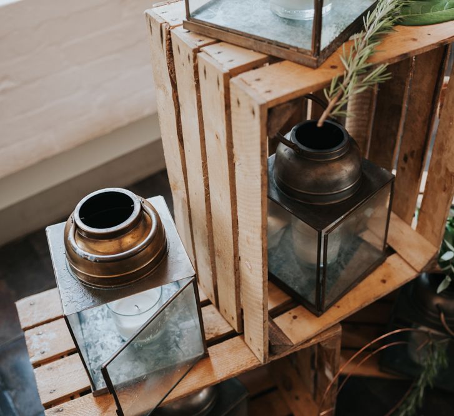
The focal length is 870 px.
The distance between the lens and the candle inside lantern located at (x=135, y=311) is 39.9 inches.
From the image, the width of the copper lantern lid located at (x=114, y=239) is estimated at 4.3 inches.
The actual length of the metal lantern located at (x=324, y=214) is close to 8.9 inches.
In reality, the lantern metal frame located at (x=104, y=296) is 6.0 inches wide.
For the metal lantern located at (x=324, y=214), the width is 5.6 inches.
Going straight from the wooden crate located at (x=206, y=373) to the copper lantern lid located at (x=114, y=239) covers 8.7 inches.
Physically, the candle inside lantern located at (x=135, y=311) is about 2.7 inches in length.
